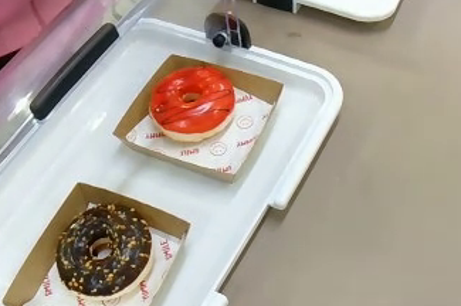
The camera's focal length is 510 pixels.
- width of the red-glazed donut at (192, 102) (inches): 3
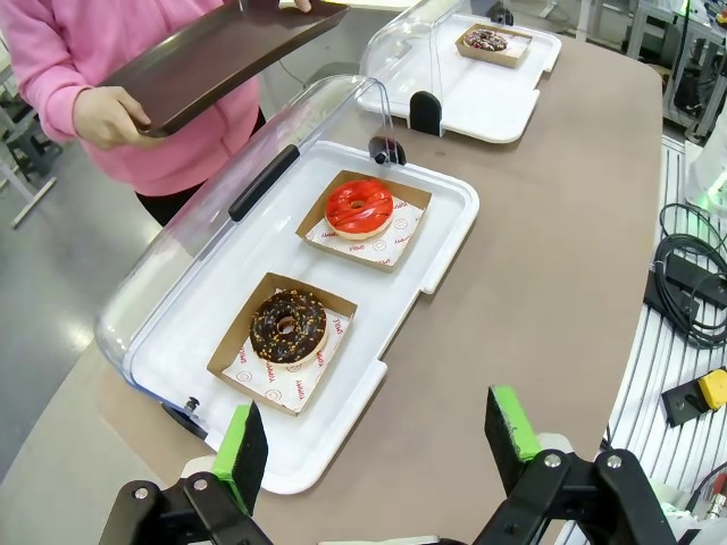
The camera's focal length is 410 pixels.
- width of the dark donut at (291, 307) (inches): 3
